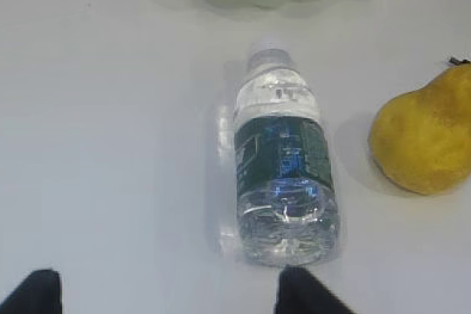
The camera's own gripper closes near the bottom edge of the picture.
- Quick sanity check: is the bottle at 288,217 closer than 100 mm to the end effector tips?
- no
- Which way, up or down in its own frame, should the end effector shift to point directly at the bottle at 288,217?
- down
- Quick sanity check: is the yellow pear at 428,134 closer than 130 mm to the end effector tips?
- no
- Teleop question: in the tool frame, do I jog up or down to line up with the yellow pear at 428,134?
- down
